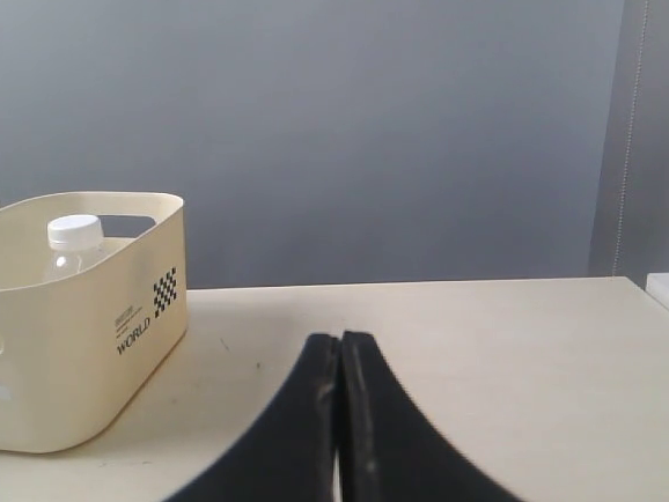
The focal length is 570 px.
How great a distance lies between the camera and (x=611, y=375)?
20.74 inches

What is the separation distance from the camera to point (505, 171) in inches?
39.26

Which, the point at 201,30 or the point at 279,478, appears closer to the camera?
the point at 279,478

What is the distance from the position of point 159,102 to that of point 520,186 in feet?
2.100

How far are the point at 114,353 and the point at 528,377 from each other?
1.181 ft

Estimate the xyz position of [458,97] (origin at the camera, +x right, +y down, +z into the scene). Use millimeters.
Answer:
(210, -258, 947)

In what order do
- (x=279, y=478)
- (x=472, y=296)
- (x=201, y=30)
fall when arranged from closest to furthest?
1. (x=279, y=478)
2. (x=472, y=296)
3. (x=201, y=30)

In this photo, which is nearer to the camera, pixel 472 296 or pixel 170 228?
pixel 170 228

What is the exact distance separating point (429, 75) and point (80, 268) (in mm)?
660

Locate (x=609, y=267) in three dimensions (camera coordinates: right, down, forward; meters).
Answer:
(0.499, 0.030, 1.038)

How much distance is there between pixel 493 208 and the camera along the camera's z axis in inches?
40.32

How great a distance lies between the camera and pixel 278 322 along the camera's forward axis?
644 mm

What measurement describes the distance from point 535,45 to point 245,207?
56.3cm

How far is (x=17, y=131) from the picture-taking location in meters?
0.975

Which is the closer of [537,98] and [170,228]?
[170,228]

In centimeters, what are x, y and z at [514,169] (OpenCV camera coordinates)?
(31.7, -14.4, 99.5)

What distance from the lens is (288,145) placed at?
98.3 cm

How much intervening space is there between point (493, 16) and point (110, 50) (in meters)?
0.618

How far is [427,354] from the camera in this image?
569 millimetres

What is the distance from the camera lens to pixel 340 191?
101.7 cm

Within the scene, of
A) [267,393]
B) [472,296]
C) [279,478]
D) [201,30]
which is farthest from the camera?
[201,30]

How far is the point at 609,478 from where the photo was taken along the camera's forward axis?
0.411 m

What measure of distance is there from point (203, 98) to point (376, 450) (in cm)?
94.6
